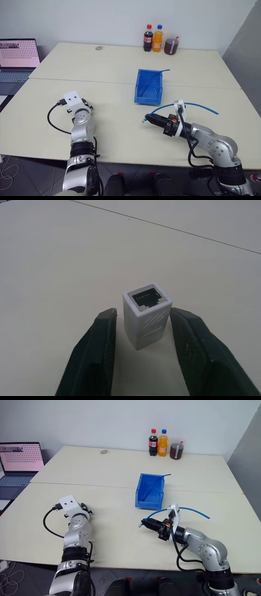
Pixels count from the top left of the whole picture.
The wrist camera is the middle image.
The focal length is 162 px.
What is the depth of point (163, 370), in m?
0.09
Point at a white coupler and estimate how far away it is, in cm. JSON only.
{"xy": [146, 316], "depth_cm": 7.7}
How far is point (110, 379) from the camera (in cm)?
7.5
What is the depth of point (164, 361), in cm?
9.1
